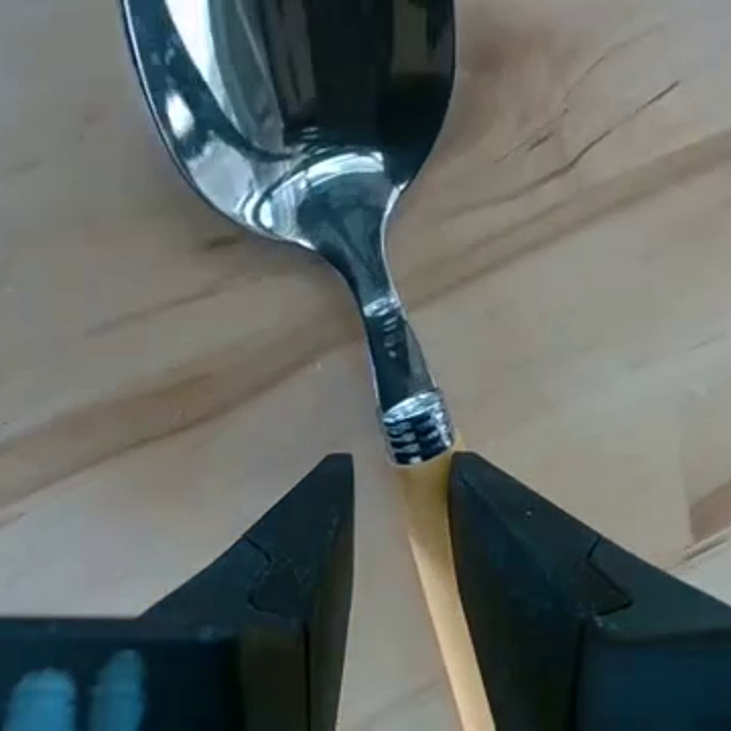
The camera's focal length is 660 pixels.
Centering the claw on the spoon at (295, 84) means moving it 1.7 cm to the left and 6.1 cm up.
